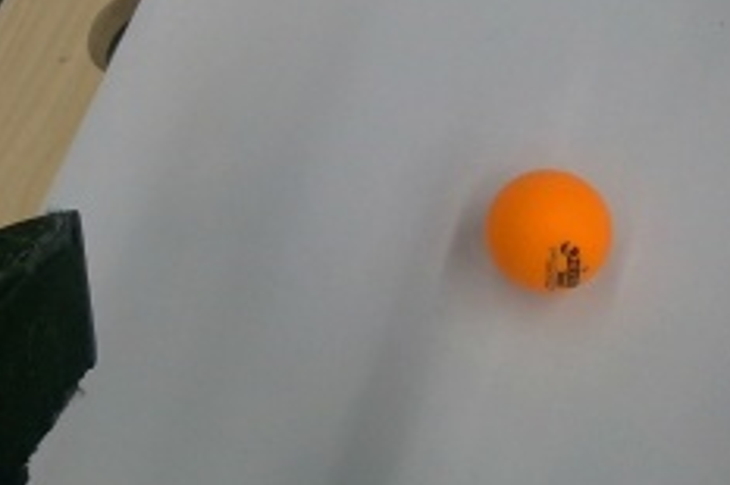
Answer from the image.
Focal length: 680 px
- What's the ball's width in cm? Round it.
- Somewhere near 4 cm.
- Tell me how far into the scene the wooden strip sits, measured from the camera. Report lengths in cm. Round it.
- Estimated at 34 cm.
